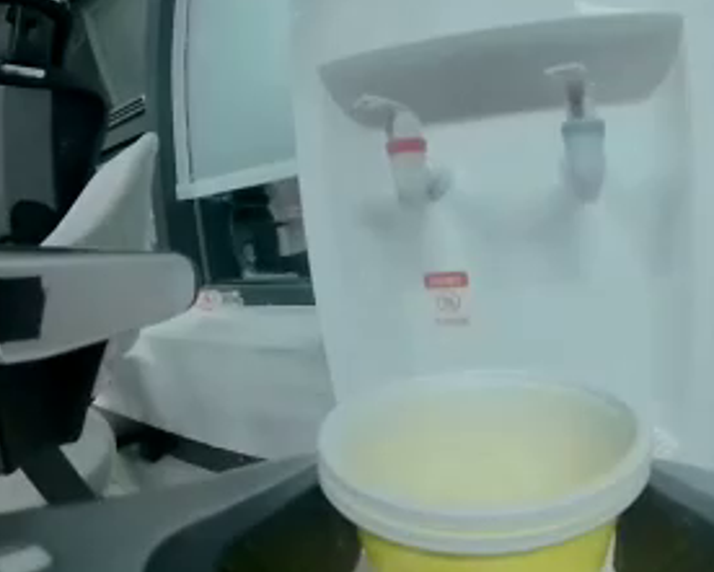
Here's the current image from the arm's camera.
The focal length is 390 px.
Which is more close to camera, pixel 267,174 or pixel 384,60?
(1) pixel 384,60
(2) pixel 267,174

1

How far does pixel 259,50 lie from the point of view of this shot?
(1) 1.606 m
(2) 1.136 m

2

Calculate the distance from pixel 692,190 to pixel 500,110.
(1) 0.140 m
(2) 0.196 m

1

